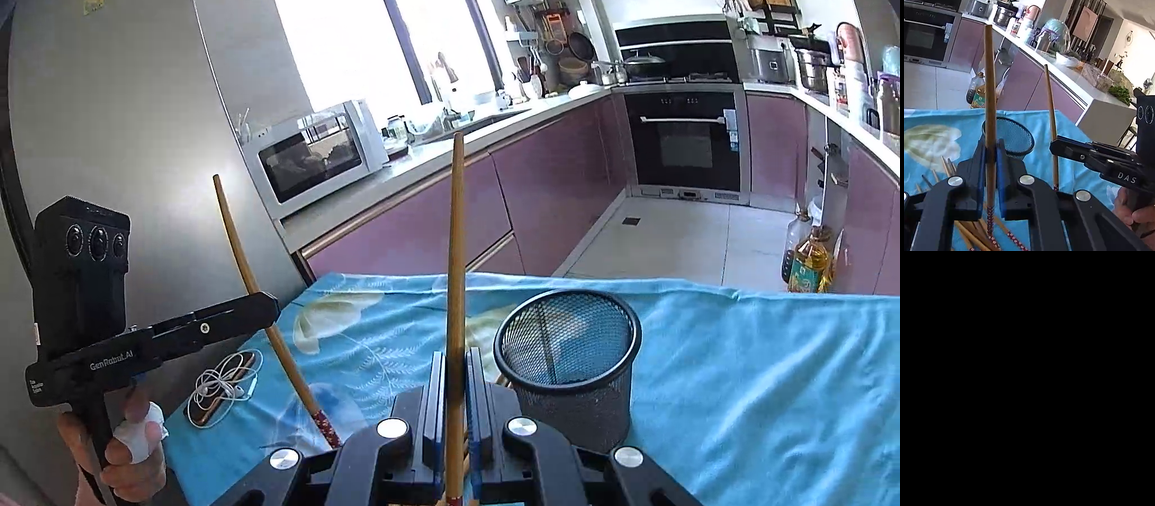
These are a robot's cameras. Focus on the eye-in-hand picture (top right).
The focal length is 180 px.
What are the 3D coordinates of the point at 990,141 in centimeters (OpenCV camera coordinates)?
(-2.5, 1.0, 11.7)

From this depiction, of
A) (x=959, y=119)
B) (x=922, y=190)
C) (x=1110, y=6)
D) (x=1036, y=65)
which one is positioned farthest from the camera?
(x=1110, y=6)

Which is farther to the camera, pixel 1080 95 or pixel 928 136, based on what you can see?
pixel 1080 95

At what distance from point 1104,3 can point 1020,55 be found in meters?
3.613

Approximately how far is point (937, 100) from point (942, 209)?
1.808 m

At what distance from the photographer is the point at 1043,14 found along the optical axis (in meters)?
1.665

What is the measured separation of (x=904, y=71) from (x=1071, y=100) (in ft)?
6.263

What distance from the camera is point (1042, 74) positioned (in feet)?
3.643

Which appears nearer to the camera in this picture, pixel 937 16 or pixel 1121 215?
pixel 1121 215

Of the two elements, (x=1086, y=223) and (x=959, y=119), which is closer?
(x=1086, y=223)

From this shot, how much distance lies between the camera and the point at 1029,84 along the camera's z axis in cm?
123.8

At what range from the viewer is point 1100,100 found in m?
0.850

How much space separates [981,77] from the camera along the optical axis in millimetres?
1756

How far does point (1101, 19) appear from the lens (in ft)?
12.166

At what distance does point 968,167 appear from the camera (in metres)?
0.094

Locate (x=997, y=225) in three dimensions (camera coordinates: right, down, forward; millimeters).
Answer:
(-42, 165, 264)

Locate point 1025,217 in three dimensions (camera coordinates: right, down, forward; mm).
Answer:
(0, 42, 76)

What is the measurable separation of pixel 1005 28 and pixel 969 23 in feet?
1.648

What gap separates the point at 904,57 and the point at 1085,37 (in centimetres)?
361.9

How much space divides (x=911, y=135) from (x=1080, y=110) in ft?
2.409

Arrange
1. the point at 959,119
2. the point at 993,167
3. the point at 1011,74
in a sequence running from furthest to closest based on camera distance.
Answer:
the point at 1011,74 → the point at 959,119 → the point at 993,167

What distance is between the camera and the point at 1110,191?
1.493 feet

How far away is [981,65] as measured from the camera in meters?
2.119
